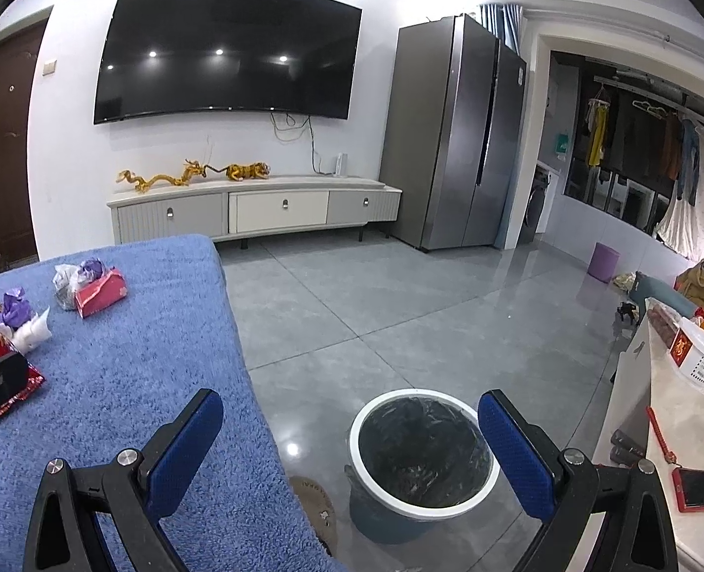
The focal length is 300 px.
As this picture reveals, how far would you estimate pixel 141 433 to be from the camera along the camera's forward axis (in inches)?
6.26

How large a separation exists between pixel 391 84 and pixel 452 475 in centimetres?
241.5

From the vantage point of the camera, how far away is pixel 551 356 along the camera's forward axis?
44.94 inches

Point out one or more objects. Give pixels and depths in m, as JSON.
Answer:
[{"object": "waste bin", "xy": [423, 500], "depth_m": 0.493}, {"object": "grey tiled floor", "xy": [406, 307], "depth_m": 1.354}]

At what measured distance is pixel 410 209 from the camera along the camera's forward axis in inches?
82.01

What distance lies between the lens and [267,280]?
4.642ft

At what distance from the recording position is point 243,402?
20.8 cm

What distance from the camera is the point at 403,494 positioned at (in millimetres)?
523

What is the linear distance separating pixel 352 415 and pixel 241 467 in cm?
66.4

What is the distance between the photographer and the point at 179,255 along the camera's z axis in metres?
0.42

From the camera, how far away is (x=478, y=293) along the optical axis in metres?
1.62

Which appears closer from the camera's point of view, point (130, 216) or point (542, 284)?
point (130, 216)

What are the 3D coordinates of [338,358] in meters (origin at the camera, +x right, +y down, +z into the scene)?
(-0.043, 0.239, 0.988)

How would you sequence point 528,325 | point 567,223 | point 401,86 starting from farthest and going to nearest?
point 567,223 → point 401,86 → point 528,325

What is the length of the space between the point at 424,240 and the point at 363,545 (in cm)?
186.7

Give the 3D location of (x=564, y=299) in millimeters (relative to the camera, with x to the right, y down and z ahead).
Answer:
(1515, 72, 1781)

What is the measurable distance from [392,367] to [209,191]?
1.20 metres

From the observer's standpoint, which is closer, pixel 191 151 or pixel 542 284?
pixel 191 151
